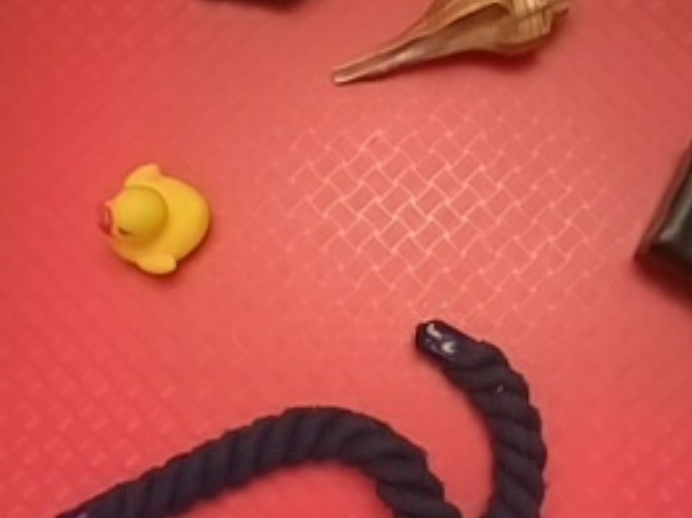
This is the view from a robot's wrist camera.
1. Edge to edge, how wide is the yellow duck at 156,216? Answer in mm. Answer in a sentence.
Edge to edge, the yellow duck at 156,216 spans 29 millimeters.
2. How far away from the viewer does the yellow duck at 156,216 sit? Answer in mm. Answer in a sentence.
In this image, the depth of the yellow duck at 156,216 is roughly 281 millimeters.
